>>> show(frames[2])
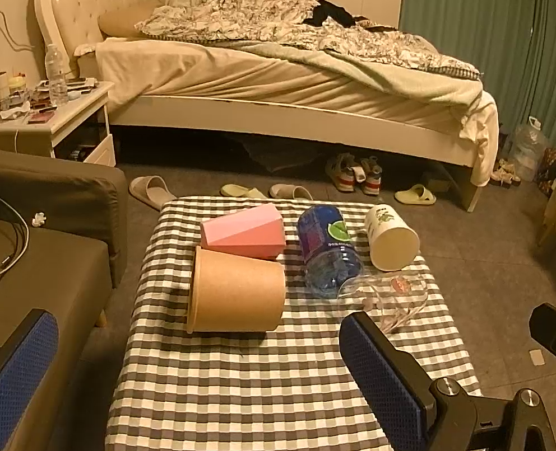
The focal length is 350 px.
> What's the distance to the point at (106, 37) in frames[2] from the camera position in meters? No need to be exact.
Roughly 1.36 m
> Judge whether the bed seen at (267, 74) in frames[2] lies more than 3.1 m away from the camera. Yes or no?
No
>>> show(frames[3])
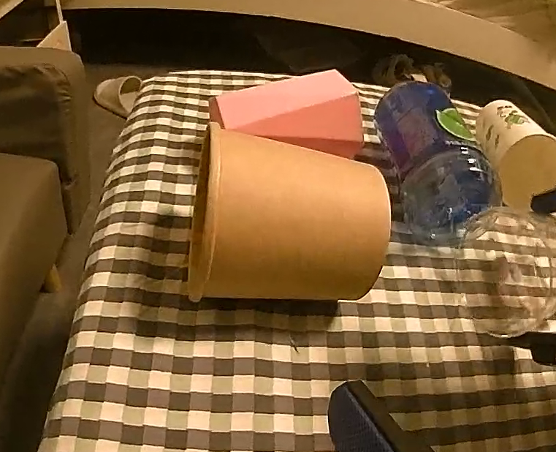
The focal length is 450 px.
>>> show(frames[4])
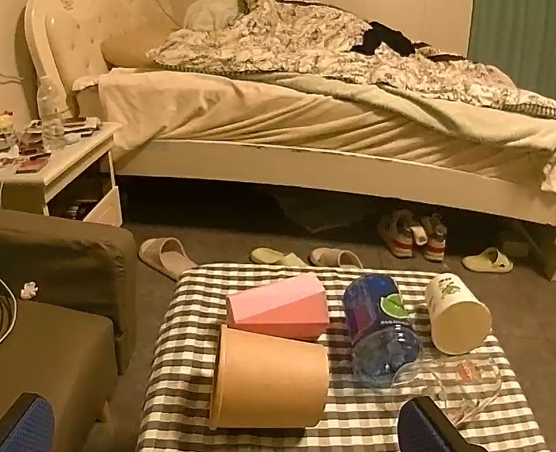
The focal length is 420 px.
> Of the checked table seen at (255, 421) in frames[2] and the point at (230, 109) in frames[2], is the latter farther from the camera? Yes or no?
Yes
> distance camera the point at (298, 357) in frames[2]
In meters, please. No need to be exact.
Roughly 0.34 m
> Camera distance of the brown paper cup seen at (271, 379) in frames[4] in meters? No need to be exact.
Roughly 0.30 m
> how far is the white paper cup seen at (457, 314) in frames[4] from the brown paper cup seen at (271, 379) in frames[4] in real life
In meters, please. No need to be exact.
Roughly 0.23 m
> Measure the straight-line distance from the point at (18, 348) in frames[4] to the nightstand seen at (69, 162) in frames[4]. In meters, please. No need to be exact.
Roughly 0.54 m
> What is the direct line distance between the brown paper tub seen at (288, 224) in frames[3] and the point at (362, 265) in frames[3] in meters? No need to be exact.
Roughly 0.04 m
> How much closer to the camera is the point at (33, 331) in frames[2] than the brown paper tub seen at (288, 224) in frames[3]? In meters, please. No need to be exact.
0.11 m
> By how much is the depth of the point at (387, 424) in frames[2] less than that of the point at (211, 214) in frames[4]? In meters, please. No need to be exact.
1.65 m
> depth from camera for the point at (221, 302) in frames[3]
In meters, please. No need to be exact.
Roughly 0.24 m
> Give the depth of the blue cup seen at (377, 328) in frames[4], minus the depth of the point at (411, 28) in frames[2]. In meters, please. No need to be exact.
-2.13 m
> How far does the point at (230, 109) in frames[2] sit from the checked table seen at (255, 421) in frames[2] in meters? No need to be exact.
Roughly 1.25 m
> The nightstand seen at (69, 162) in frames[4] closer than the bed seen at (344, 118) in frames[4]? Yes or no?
Yes
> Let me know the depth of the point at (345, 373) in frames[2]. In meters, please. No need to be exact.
Roughly 0.34 m
